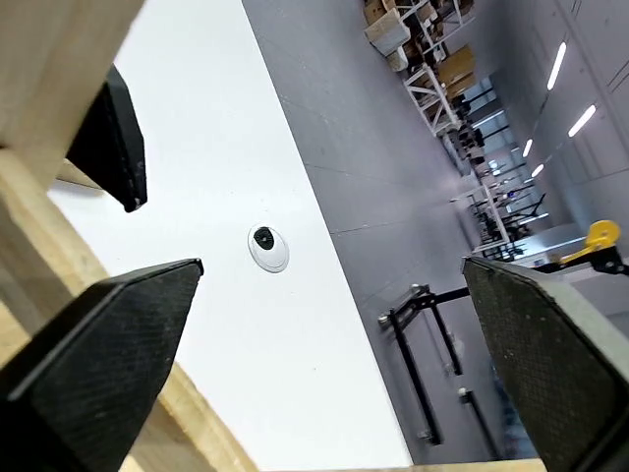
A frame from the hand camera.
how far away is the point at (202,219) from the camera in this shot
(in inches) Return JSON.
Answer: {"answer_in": 11}
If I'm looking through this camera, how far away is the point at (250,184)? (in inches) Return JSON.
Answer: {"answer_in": 14}
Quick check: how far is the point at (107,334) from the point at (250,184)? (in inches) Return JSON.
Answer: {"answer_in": 12}
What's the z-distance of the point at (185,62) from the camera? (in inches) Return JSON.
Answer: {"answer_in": 13}
